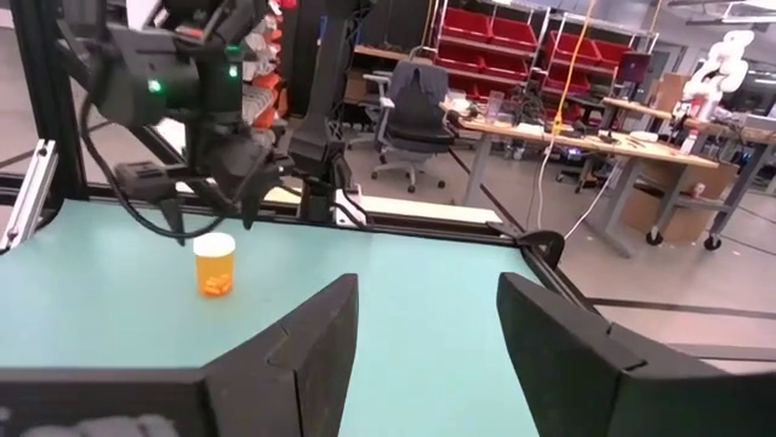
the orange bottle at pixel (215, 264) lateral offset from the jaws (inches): 8 to the left
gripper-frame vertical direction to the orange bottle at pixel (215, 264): down
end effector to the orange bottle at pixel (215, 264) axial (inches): 12
